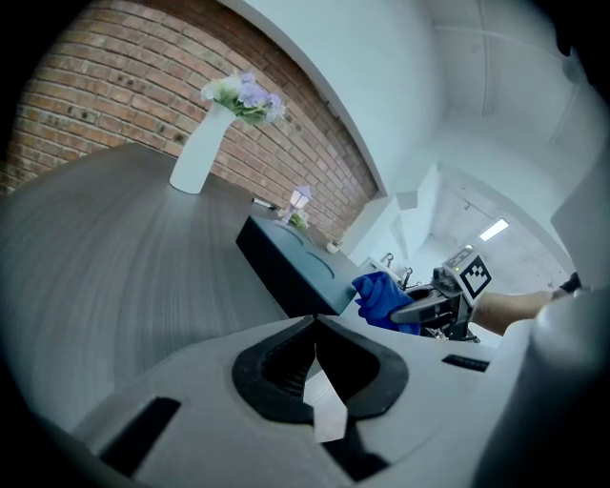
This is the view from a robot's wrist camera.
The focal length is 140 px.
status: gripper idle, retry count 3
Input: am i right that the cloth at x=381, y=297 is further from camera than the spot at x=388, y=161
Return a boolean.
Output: false
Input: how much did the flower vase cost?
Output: Can't tell the vase's price from a photo.
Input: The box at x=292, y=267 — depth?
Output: 213 mm or so.
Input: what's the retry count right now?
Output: The retry count is 3.
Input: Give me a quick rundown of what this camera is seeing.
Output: A grey, wood-grained surface runs along a brick wall, with a white vase of flowers and a dark box-like object on it. On the right, another gripper with a black-and-white marker is at a blue cloth, and a person's arm is behind it. Dark gripper jaws are in the foreground at the bottom.
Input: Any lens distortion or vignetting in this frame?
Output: Yes, it has strong fisheye distortion and the corners are black.
